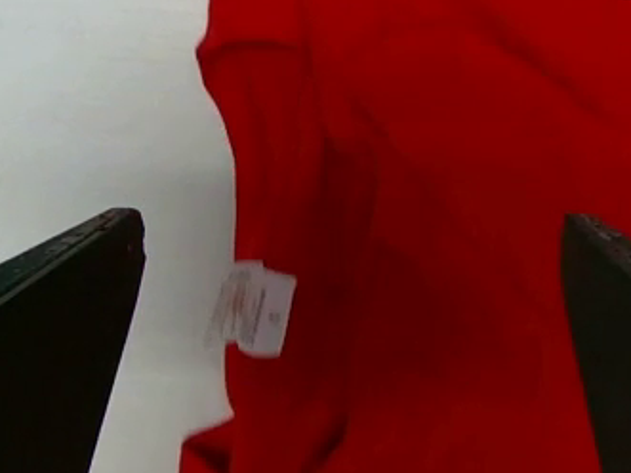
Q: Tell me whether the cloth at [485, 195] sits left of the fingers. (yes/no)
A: No
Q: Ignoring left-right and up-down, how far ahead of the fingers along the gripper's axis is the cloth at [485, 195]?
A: 0.066 meters
